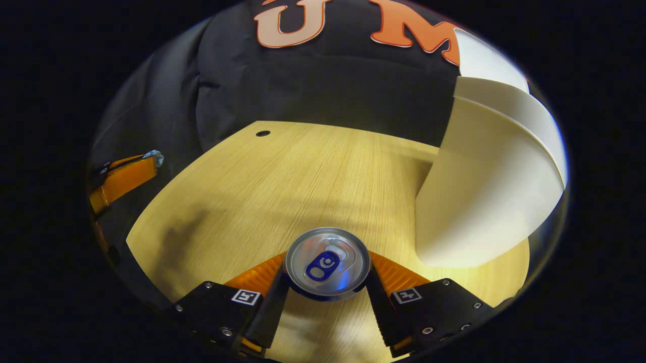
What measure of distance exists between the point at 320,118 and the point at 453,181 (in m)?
0.513

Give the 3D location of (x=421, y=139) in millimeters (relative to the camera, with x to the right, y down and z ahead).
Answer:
(355, -191, 493)

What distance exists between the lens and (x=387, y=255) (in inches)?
8.33

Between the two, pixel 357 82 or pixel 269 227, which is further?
pixel 357 82

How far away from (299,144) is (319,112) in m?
0.181

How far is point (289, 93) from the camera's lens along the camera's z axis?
0.466 meters

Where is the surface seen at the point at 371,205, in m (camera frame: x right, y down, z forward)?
(0.088, 0.041, 0.291)

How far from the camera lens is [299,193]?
1.025ft

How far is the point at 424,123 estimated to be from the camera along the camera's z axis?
17.04 inches

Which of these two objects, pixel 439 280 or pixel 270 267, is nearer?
pixel 439 280

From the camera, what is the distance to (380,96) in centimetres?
41.7

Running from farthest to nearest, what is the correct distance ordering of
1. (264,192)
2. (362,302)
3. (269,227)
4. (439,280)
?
1. (264,192)
2. (269,227)
3. (362,302)
4. (439,280)

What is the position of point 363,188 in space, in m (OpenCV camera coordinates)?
(0.081, 0.005, 0.327)

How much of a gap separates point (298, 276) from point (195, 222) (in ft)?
0.875

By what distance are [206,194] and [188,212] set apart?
0.066 metres

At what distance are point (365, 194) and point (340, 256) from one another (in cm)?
21.3

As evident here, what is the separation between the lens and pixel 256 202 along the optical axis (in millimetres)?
289

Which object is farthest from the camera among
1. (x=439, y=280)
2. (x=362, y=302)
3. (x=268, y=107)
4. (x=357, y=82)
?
(x=268, y=107)

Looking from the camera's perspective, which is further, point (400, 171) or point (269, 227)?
point (400, 171)

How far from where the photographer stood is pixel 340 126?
0.563m

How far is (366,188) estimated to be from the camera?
0.326 meters

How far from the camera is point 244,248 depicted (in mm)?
211

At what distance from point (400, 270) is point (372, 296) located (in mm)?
31
